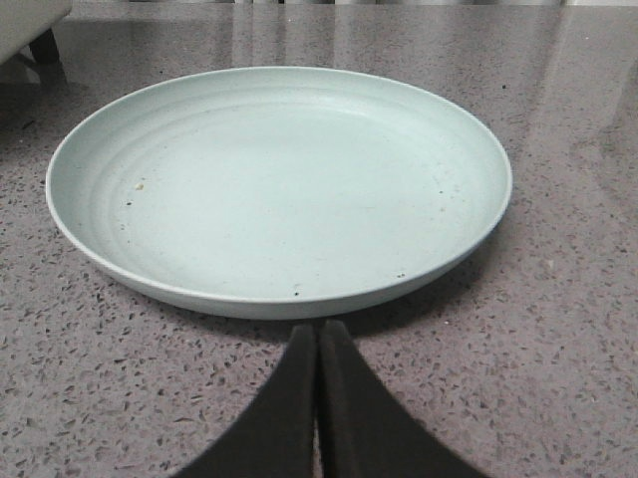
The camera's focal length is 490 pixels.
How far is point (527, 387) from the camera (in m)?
0.157
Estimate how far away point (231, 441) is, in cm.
6.9
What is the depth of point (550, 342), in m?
0.172
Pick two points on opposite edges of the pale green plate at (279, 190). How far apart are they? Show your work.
Real size ≈ 18.2 cm
Edges: (46, 193), (511, 193)
Size in pixels = 511 - 46 = 465 px
